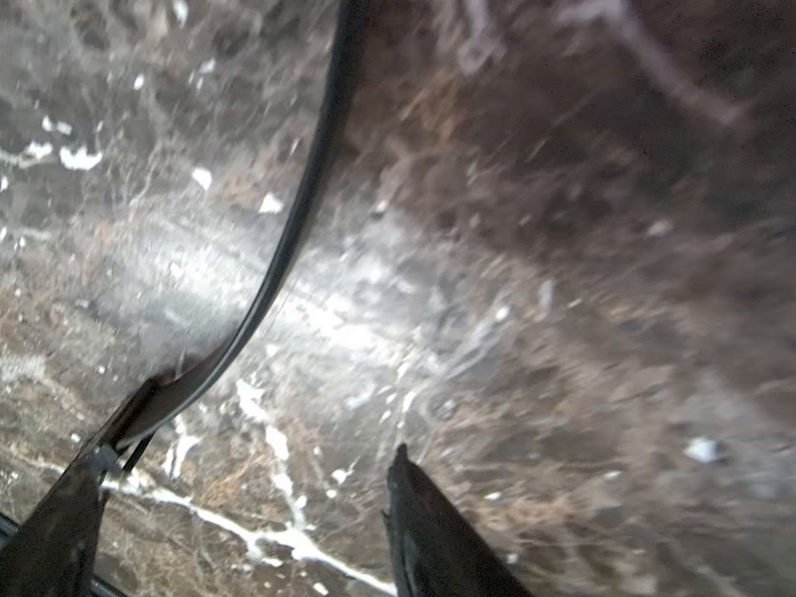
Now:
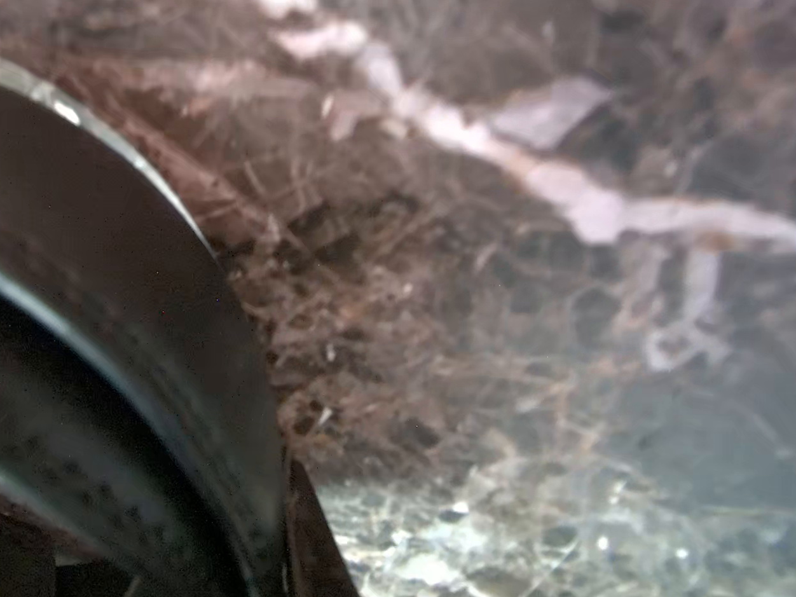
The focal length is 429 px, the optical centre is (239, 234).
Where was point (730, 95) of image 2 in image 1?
out of view
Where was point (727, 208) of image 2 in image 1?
out of view
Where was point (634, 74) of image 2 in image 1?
out of view
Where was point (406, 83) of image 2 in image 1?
out of view
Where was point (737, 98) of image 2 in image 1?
out of view
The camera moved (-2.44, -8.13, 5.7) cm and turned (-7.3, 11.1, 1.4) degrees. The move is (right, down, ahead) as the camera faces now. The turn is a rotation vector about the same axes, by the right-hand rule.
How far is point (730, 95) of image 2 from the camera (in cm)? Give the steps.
Same point in image 1: out of view, so can't triangulate
Estimated depth ≈ 5.4 cm
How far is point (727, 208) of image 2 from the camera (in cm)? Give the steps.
Same point in image 1: out of view, so can't triangulate
Estimated depth ≈ 5.9 cm
